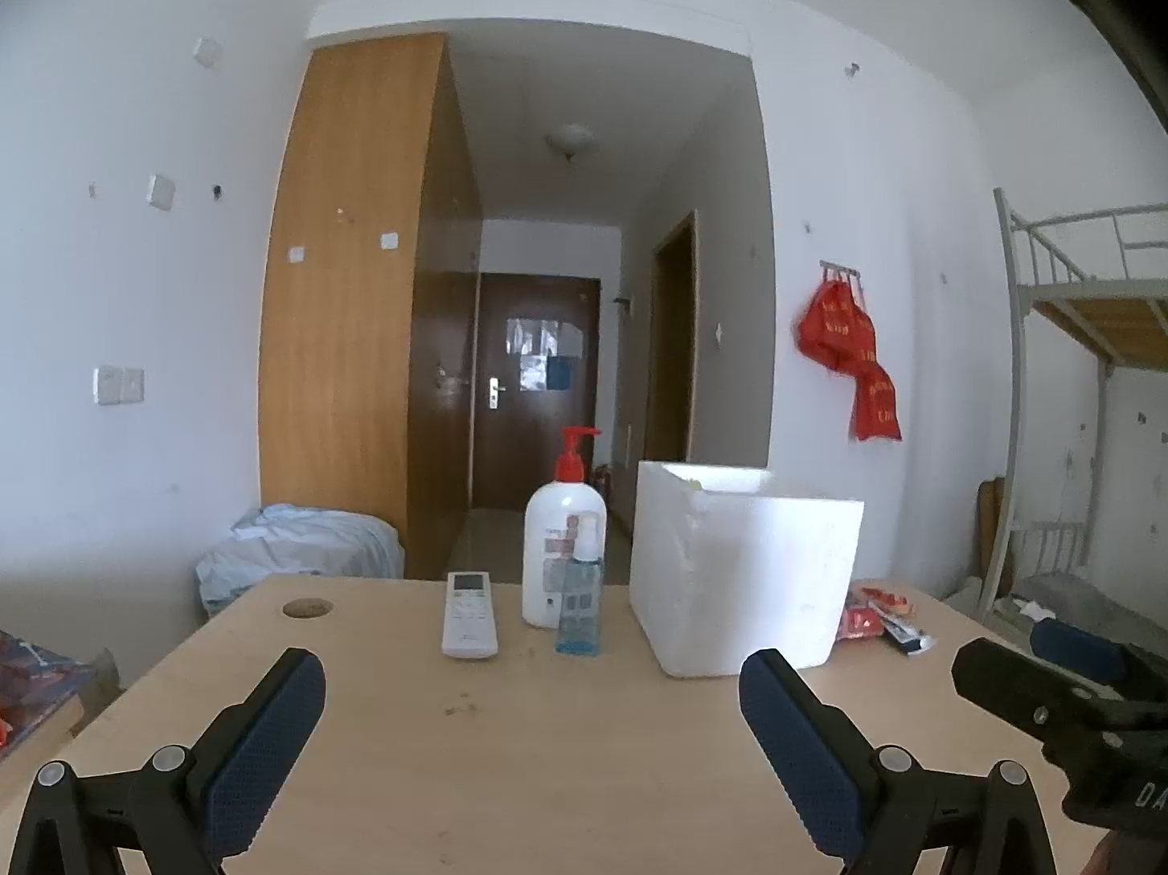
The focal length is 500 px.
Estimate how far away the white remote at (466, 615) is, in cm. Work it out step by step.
Physical size ≈ 4.8 cm
Endpoints: (444, 615), (493, 615)
Size in pixels = 493 - 444 = 49 px
Distance = focal length × physical size / size in pixels = 500 × 4.8 / 49 = 49.0 cm
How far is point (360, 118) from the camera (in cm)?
137.9
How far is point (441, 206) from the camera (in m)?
1.847
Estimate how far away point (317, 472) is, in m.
1.678
